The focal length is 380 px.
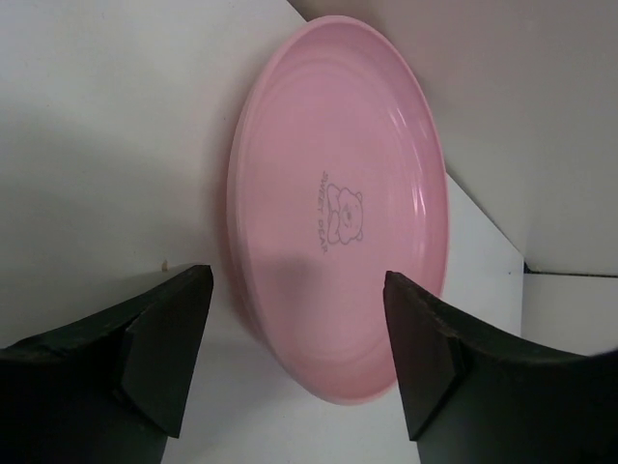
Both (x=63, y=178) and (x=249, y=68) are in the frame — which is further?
(x=249, y=68)

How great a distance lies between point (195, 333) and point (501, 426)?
0.339 ft

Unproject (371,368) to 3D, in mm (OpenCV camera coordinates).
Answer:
(35, 74, 211)

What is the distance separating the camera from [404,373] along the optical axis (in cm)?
11.7

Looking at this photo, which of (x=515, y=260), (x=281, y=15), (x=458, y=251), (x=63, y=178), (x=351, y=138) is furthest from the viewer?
(x=515, y=260)

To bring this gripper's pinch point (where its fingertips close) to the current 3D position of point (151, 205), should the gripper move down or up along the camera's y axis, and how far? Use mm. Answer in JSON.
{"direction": "up", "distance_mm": 27}

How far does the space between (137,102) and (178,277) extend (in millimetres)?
61

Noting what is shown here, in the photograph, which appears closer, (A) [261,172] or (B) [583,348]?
(A) [261,172]

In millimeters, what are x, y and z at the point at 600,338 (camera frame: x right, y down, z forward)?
(433, 153, 558)

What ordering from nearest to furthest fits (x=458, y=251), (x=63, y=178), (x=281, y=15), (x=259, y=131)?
1. (x=63, y=178)
2. (x=259, y=131)
3. (x=281, y=15)
4. (x=458, y=251)

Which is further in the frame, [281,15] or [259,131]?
[281,15]

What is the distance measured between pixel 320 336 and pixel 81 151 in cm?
12.9

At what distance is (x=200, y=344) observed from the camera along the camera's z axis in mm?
144

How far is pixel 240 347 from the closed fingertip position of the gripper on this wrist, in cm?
3.9

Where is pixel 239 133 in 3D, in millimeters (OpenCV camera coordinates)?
(-26, -38, 140)

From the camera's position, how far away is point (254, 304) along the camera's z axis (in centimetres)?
14.6

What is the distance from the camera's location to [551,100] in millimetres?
244

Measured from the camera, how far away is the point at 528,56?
0.697 ft

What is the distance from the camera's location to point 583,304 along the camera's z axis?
583 mm

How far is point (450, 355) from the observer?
0.08m

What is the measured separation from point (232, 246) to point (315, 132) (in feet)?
0.27

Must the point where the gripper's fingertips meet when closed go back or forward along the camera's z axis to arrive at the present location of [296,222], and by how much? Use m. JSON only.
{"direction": "forward", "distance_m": 0.032}

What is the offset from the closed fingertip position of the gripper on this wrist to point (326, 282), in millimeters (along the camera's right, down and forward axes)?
(15, 8, 47)

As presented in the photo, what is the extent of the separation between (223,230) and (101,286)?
50mm

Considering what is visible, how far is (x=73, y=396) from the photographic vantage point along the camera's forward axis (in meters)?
0.07

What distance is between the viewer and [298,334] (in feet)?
0.58

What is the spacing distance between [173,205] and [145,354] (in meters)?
0.06
